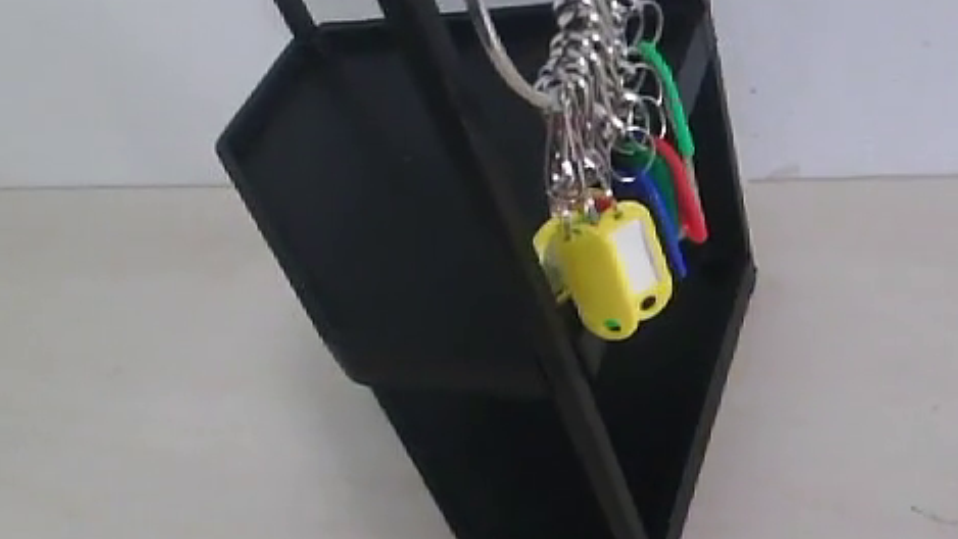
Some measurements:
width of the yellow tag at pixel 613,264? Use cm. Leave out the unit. 3.6
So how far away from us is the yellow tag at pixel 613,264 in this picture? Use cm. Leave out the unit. 34.3
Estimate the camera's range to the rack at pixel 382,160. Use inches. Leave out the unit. 18.7
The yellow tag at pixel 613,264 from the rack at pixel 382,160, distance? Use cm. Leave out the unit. 18.2
